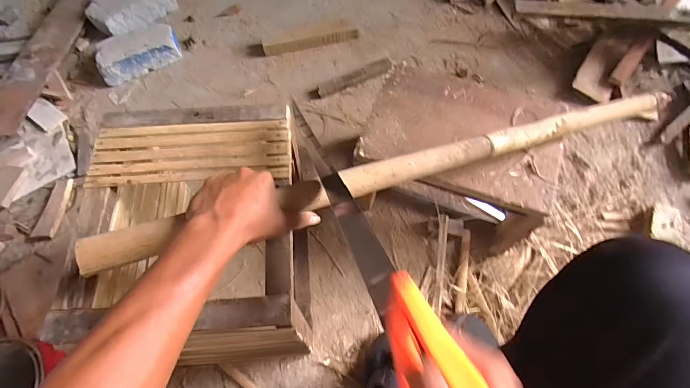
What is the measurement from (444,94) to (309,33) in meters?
0.54

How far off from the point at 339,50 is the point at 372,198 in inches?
18.34

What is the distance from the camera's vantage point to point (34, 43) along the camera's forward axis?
1.04 metres

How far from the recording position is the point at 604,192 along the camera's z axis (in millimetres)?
826

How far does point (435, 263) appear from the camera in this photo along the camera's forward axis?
29.07 inches

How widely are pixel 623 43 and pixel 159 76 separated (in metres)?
1.19

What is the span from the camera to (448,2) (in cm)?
108.9

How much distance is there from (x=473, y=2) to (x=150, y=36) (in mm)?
914

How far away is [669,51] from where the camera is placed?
0.88m

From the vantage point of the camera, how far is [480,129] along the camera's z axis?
63.1cm

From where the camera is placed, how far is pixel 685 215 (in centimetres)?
78.9

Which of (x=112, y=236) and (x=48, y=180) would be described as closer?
(x=112, y=236)

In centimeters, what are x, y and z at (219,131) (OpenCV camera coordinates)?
(-17.9, -8.9, 52.3)

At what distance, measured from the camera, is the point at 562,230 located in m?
0.79

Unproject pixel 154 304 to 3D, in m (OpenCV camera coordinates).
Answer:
(-0.141, 0.082, 0.272)

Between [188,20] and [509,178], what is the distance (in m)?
1.03

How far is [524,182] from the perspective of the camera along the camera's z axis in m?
0.58

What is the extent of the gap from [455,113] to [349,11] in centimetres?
61.6

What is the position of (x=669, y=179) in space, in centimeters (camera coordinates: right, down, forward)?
(73.0, -3.2, 82.8)

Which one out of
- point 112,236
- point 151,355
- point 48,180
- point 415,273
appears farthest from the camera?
point 48,180

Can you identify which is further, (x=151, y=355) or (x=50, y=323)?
(x=50, y=323)

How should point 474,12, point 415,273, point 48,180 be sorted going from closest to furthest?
1. point 415,273
2. point 48,180
3. point 474,12

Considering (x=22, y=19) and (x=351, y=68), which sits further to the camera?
(x=22, y=19)
